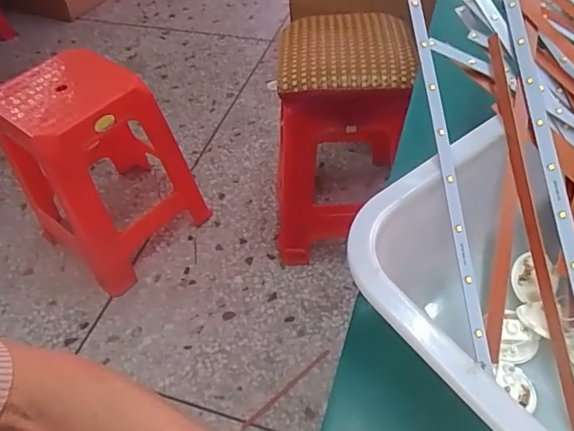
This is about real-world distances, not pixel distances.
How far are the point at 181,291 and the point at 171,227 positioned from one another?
0.23 m

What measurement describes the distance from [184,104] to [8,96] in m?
0.83

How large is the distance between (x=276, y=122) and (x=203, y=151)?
0.28 meters

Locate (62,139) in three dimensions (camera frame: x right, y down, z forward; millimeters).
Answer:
(-478, -163, 1047)

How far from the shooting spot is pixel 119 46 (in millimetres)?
2158

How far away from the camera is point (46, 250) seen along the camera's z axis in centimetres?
140.8

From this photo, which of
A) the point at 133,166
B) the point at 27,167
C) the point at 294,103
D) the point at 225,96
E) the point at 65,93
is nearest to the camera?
the point at 294,103

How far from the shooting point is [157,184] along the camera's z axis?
5.134 ft

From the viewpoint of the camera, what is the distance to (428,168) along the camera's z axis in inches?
12.90

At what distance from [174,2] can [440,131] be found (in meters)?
2.47

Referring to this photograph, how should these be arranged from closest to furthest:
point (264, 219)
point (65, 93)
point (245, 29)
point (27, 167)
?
point (65, 93)
point (27, 167)
point (264, 219)
point (245, 29)

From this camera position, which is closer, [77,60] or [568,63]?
[568,63]

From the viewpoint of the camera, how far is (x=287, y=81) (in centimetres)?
97.3

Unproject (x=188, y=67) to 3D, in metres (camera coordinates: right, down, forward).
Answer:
(-0.408, -0.611, 2.022)

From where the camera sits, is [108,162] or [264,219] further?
[108,162]

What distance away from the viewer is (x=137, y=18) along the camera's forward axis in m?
2.33

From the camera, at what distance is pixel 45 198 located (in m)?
1.31

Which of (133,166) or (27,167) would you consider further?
(133,166)

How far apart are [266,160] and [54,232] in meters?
0.67

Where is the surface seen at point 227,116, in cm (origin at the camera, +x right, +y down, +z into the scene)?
(-21.6, -36.1, 178.3)

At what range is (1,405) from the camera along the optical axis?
0.918 feet

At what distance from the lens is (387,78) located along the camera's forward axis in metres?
0.94

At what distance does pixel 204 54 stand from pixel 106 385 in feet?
6.50
